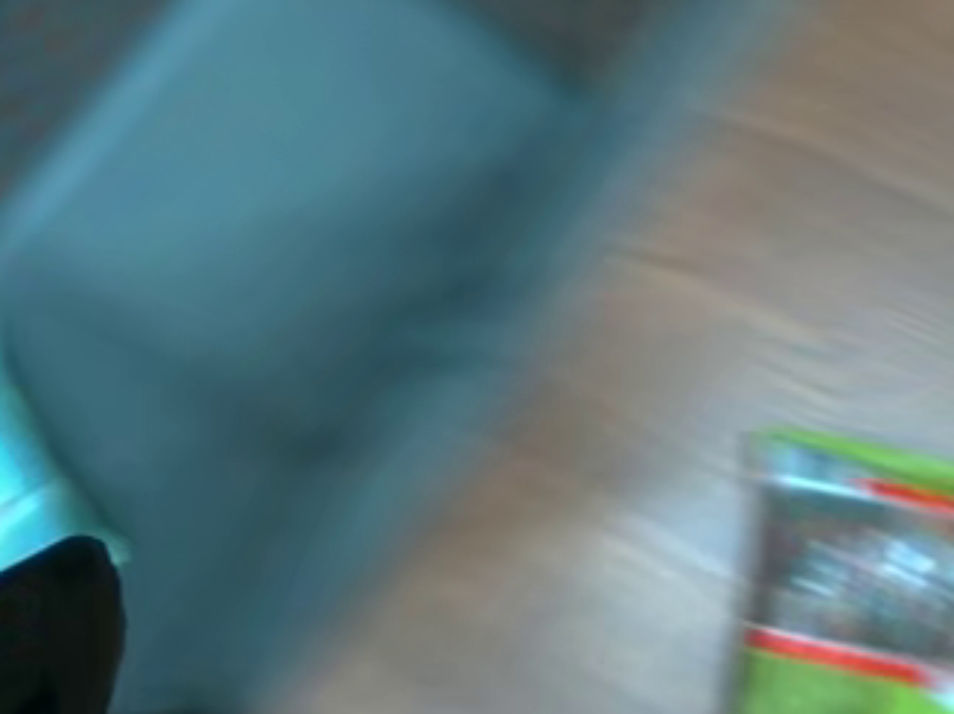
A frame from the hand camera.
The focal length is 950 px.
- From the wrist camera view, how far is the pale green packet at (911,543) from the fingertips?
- 40.1 cm
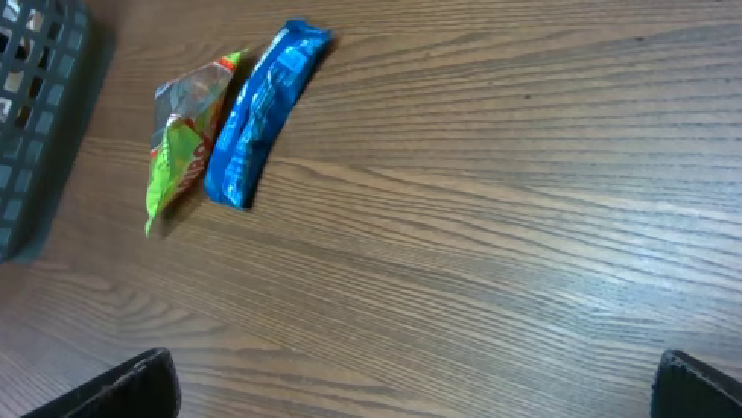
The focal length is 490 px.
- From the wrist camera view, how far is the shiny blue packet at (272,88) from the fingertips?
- 40.3 cm
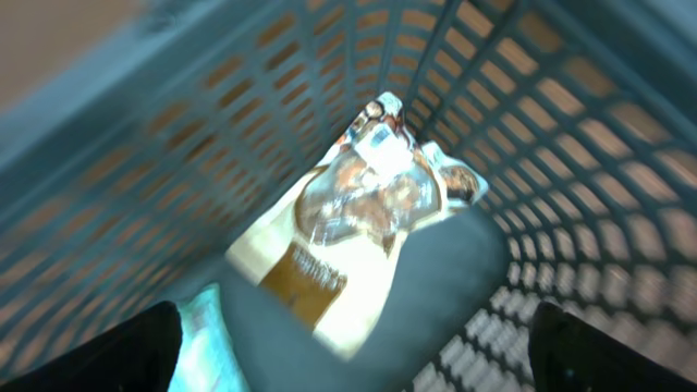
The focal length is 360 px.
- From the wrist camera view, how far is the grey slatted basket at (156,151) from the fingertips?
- 14.2 cm
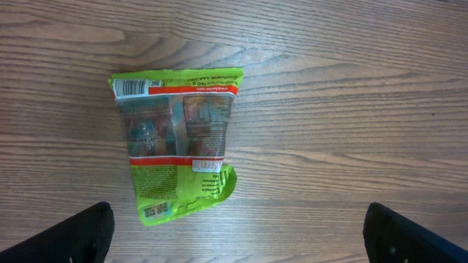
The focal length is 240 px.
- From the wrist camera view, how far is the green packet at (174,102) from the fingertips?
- 17.4 cm
